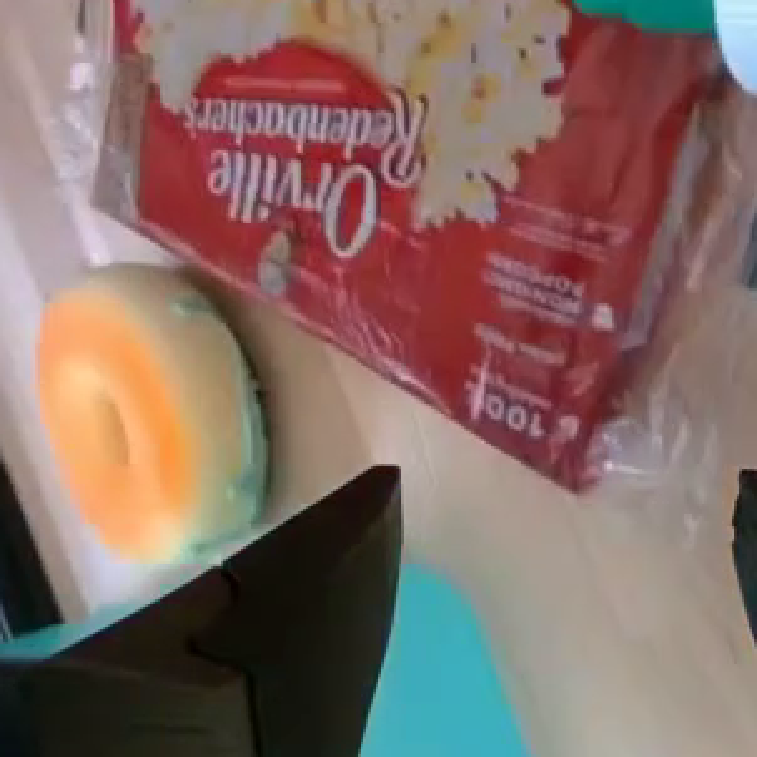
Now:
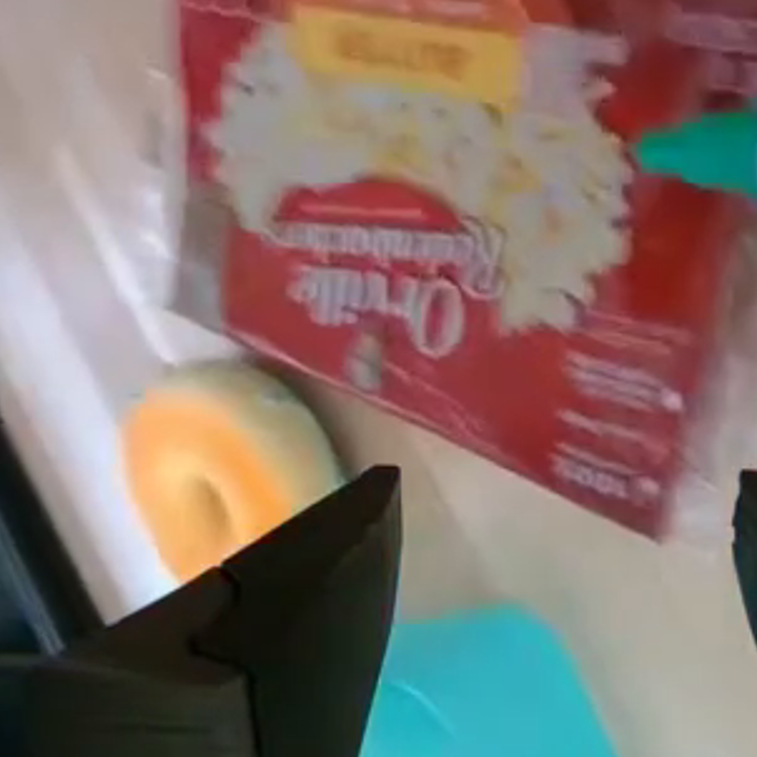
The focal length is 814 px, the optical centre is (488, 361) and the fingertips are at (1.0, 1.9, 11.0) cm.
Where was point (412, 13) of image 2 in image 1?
out of view
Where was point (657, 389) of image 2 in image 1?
[584, 301]
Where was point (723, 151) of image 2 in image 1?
out of view
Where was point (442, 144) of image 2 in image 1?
out of view
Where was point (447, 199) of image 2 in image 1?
[369, 65]
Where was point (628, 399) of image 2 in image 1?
[551, 313]
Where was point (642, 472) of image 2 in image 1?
[561, 405]
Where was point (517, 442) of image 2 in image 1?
[429, 364]
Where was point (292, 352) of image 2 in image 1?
[205, 252]
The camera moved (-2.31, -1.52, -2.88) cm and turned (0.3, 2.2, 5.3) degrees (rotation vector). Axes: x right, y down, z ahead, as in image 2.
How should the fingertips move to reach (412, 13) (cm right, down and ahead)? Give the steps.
Same point in image 1: out of view, so can't triangulate
Depth ≈ 16.7 cm
Right of the camera = (x - centre x) × depth / focal length = (412 - 488) × 16.7 / 814 = -1.6 cm
Down from the camera = (y - centre y) × depth / focal length = (13 - 361) × 16.7 / 814 = -7.1 cm
From the fingertips = (right, down, depth) - fingertips = (-1.6, -7.1, 16.7) - (1.0, 1.9, 11.0) = (-2.6, -9.0, 5.7) cm
Between the fingers? no
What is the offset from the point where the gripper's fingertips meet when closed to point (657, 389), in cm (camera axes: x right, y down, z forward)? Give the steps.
Same point in image 1: (584, 301)
Lens distortion: small
With the camera's turn undone = (584, 301) rotated by (-0.3, -2.2, -5.3) degrees = (547, 298)
Parallax in x = 547 - 657 = -110 px
Pixels from centre = 547 - 488 = 59 px
Depth = (focal length × move right - pixels from centre × move ahead) / parallax = (814 × (-2.31) - 59 × (-2.88)) / (-110) = (-1880.34 - (-169.92)) / (-110) = -1710.42 / (-110) = 15.5 cm
Right of the camera = (x - centre x) × depth / focal length = (657 - 488) × 15.5 / 814 = 3.2 cm
Down from the camera = (y - centre y) × depth / focal length = (389 - 361) × 15.5 / 814 = 0.5 cm
From the fingertips = (right, down, depth) - fingertips = (3.2, 0.5, 15.5) - (1.0, 1.9, 11.0) = (2.2, -1.4, 4.5) cm
Between the fingers? no
